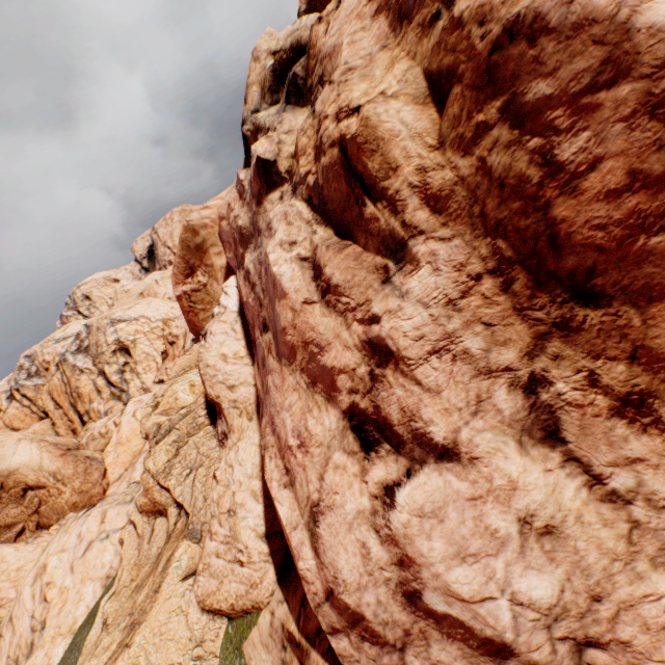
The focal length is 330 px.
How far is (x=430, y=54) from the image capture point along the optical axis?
8.20 ft

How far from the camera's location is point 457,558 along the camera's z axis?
6.84ft

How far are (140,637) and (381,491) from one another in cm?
563

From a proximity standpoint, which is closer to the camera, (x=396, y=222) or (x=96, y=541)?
(x=396, y=222)

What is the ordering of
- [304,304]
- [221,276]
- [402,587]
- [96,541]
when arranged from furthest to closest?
[96,541] > [221,276] > [304,304] > [402,587]

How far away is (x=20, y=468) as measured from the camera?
21.2 meters

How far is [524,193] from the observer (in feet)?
5.93

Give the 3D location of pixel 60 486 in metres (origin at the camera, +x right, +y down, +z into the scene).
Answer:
(-17.68, 10.04, 21.64)

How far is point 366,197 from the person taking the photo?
2834 millimetres

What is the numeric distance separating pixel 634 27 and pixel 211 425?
23.7ft

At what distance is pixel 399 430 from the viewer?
2494 mm

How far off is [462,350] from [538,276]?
0.60 m

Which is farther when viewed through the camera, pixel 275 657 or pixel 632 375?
pixel 275 657

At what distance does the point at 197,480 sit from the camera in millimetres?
6059

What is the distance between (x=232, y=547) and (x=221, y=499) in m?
0.65

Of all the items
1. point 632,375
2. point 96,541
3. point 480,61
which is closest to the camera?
point 632,375

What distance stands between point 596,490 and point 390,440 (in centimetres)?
128

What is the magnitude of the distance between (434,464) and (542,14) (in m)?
2.64

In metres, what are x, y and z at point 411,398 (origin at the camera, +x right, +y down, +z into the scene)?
(0.57, 0.47, 2.38)

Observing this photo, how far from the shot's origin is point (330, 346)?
3.00 m

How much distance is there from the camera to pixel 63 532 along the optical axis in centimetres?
1045

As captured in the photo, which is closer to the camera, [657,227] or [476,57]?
[657,227]

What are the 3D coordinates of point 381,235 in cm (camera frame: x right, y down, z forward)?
(40, -79, 272)
